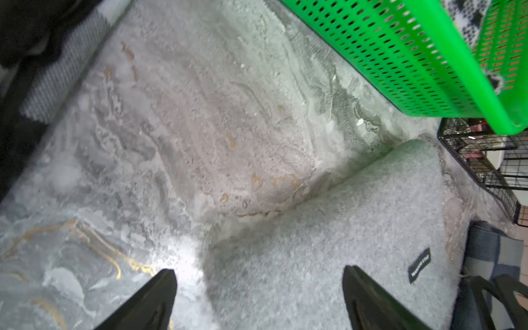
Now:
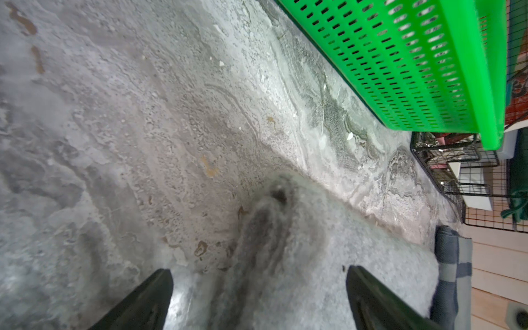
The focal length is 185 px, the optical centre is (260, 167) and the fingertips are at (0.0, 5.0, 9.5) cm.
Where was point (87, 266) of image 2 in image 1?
[158, 196]
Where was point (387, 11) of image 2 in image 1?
[376, 13]
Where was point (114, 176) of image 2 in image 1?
[172, 144]
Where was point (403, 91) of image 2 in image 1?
[409, 78]
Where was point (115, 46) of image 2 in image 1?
[174, 60]
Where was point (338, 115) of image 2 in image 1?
[348, 102]
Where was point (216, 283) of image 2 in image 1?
[234, 225]
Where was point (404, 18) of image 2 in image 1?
[392, 17]
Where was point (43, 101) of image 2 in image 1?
[137, 97]
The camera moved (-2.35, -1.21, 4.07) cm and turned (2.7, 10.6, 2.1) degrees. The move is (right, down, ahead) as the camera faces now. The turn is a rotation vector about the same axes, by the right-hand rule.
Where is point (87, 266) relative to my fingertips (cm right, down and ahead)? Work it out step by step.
In image 1: (158, 196)
Lens distortion: small
Without the rotation = (158, 196) rotated by (-2.7, -10.6, -2.1) degrees = (108, 215)
Disparity in y = 215 - 266 = -51 px
Pixels from centre = 215 - 167 = 48 px
Depth = (focal length · move down - pixels from centre · move ahead) / disparity = (185 · (-1.21) - 48 · 4.07) / (-51) = (-223.85 - 195.36) / (-51) = -419.21 / (-51) = 8.2 cm
Right of the camera ≈ -7.7 cm
Down from the camera ≈ 4.1 cm
Offset = (right, down, depth) - fingertips = (-7.7, 4.1, 8.2) - (0.0, 5.0, 9.5) = (-7.7, -0.9, -1.3) cm
Would the fingertips close on that exact spot? no
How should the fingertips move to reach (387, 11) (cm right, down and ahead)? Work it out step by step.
In image 1: (376, 13)
Lens distortion: small
Without the rotation = (376, 13) rotated by (-2.7, -10.6, -2.1) degrees = (325, 36)
Disparity in x = 325 - 387 = -62 px
Pixels from centre = 325 - 260 = 65 px
Depth = (focal length · move right - pixels from centre · move ahead) / disparity = (185 · (-2.35) - 65 · 4.07) / (-62) = (-434.75 - 264.55) / (-62) = -699.3 / (-62) = 11.3 cm
Right of the camera ≈ 7.8 cm
Down from the camera ≈ -9.0 cm
Offset = (right, down, depth) - fingertips = (7.8, -9.0, 11.3) - (0.0, 5.0, 9.5) = (7.8, -14.0, 1.8) cm
Would the fingertips close on that exact spot? no
